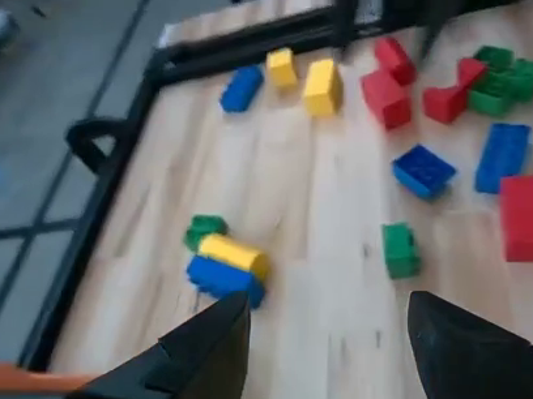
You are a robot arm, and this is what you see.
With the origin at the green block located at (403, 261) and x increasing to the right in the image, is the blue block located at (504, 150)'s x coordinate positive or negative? Positive.
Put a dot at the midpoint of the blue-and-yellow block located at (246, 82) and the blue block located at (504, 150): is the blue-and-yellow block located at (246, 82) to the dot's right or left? Left.
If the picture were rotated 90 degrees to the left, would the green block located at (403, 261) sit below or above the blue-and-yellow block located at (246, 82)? Above.
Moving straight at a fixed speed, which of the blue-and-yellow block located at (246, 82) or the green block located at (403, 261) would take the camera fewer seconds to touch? The green block.
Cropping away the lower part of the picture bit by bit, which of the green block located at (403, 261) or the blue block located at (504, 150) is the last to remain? The blue block.
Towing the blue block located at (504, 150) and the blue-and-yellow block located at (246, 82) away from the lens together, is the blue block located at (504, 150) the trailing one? Yes.
